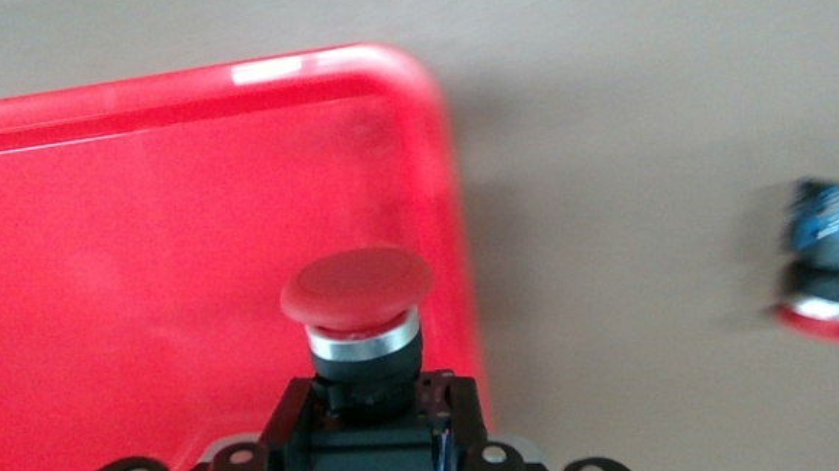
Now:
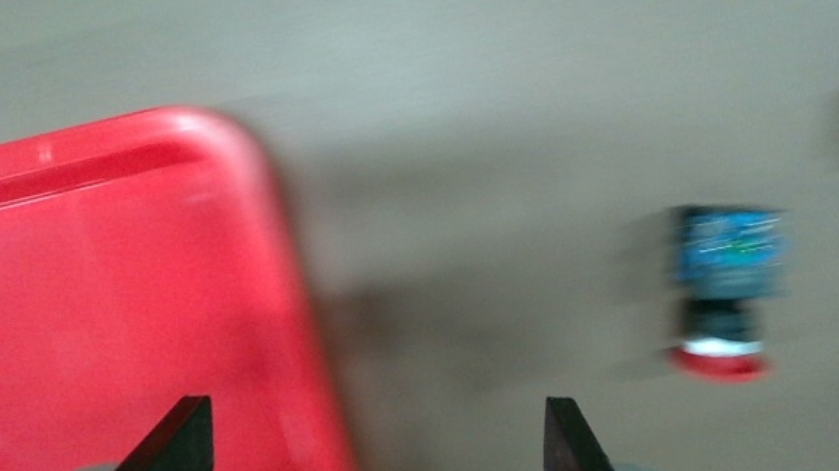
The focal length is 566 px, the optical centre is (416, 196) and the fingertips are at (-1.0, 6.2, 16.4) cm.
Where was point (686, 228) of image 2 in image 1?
[806, 199]
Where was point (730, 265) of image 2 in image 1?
out of view
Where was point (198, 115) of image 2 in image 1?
[391, 51]
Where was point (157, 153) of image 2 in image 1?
[344, 83]
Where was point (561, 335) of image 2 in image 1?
[674, 283]
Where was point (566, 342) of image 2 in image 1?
[677, 290]
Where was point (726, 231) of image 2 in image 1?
out of view
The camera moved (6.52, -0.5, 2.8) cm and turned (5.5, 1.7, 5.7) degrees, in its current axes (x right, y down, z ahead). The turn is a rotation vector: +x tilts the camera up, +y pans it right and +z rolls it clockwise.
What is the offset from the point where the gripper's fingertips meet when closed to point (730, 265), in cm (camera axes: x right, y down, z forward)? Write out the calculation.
Same point in image 1: out of view, so can't triangulate
Depth by eye ≈ 24.4 cm
Right of the camera ≈ 13.7 cm
Down from the camera ≈ 3.0 cm
Offset = (right, down, depth) - fingertips = (13.7, 3.0, 24.4) - (-1.0, 6.2, 16.4) = (14.7, -3.2, 8.0) cm
Would the fingertips close on that exact spot? no
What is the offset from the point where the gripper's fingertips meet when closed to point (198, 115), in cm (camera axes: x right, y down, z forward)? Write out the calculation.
Same point in image 1: (391, 51)
Lens distortion: small
With the camera's turn undone = (391, 51) rotated by (-5.5, -1.7, -5.7) degrees = (363, 111)
Disparity in x = 363 - 198 = 165 px
Pixels from centre = 363 - 416 = -53 px
Depth = (focal length · move right - pixels from centre · move ahead) / disparity = (566 · 6.52 - (-53) · 2.8) / 165 = (3690.32 - (-148.4)) / 165 = 3838.72 / 165 = 23.3 cm
Right of the camera = (x - centre x) · depth / focal length = (198 - 416) · 23.3 / 566 = -9.0 cm
Down from the camera = (y - centre y) · depth / focal length = (115 - 196) · 23.3 / 566 = -3.3 cm
Offset = (right, down, depth) - fingertips = (-9.0, -3.3, 23.3) - (-1.0, 6.2, 16.4) = (-8.0, -9.5, 6.9) cm
Would the fingertips close on that exact spot? no
